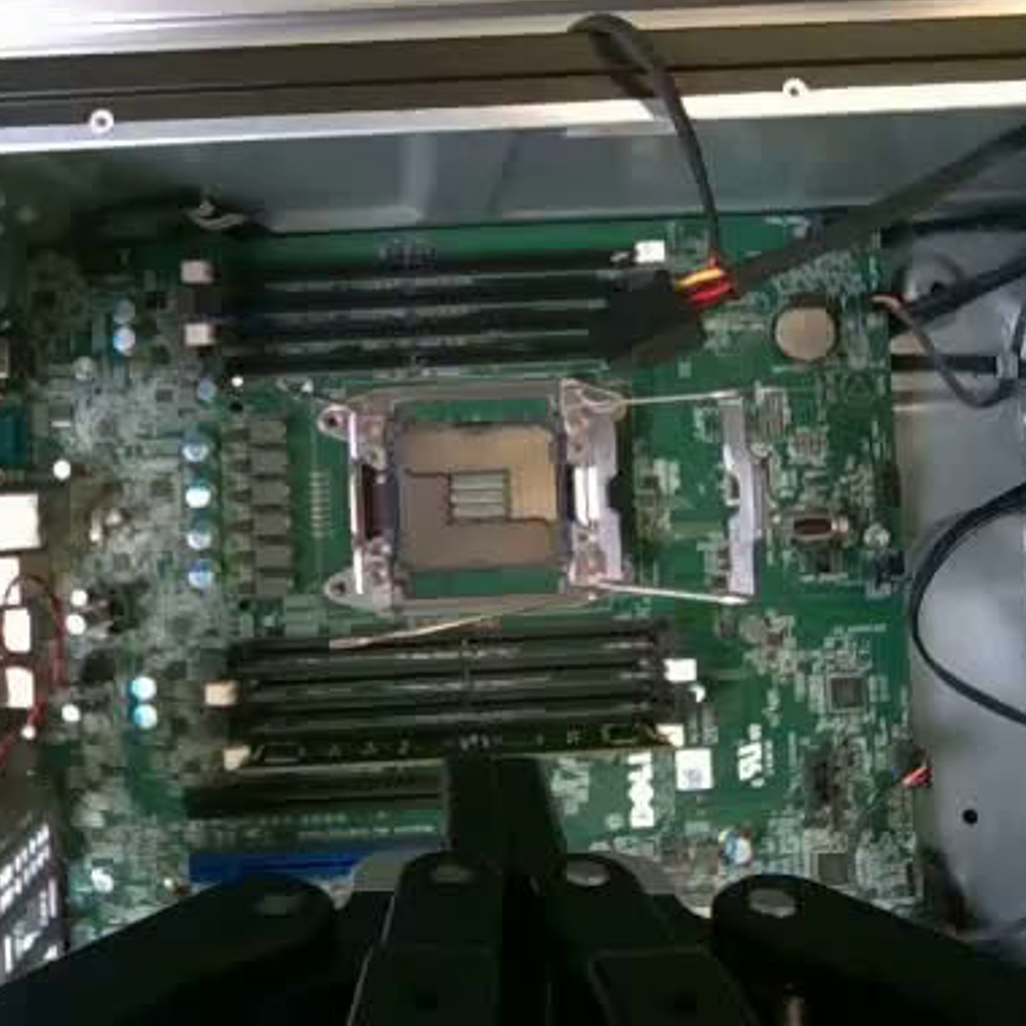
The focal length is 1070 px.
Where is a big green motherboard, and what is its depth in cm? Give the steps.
Position in the image: (371, 533)
Edge pixels: (53, 589), (900, 553)
Apparent span = √((900 - 53)² + (589 - 553)²) = 848 px
True span ≈ 28.3 cm
Distance from the camera = focal length · true span / apparent span = 1070 · 28.3 / 848 = 35.7 cm
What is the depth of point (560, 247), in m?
0.36
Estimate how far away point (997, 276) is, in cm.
36.8
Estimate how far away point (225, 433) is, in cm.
35.5
